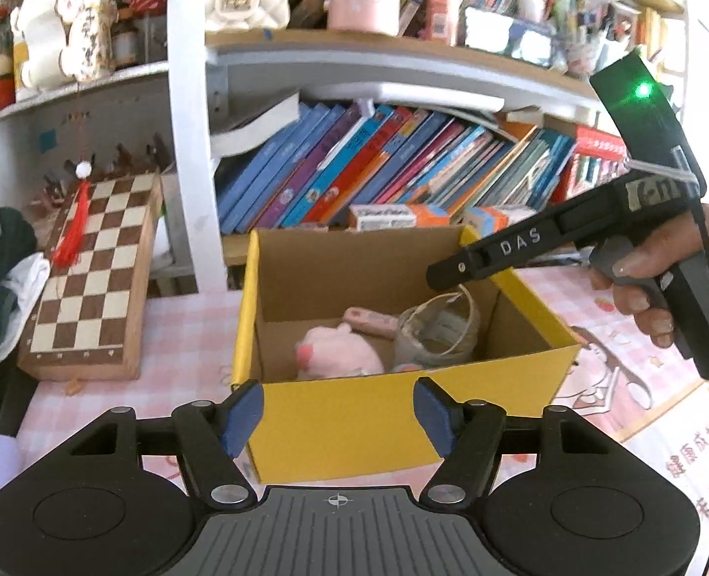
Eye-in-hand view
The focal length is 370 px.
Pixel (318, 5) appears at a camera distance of 0.37 meters.
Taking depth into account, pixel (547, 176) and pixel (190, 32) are 0.63 meters apart.
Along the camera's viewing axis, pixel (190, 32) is 0.30 meters out.
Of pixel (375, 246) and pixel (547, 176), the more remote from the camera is pixel (547, 176).
